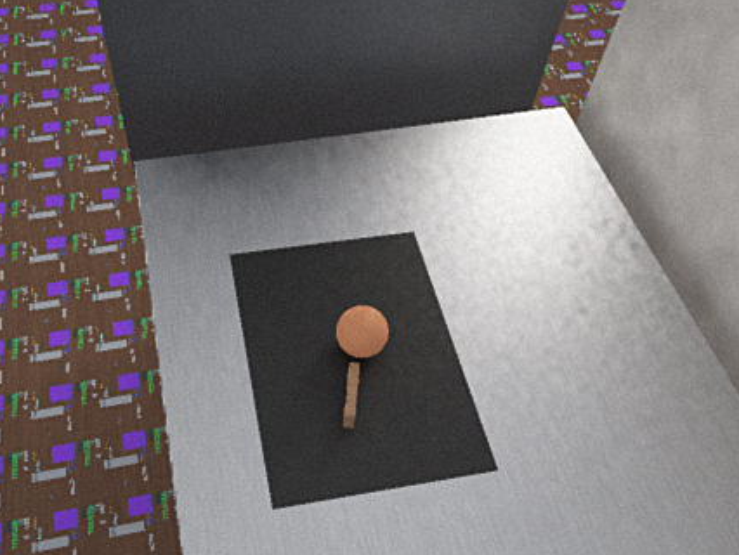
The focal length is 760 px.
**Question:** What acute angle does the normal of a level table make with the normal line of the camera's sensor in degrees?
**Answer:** 38 degrees.

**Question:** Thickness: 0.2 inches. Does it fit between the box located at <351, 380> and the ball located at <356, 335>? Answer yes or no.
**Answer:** Yes.

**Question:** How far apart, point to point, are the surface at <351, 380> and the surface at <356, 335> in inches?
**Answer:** 2.2 inches.

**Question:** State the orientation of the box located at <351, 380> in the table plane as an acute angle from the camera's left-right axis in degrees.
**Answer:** 86 degrees.

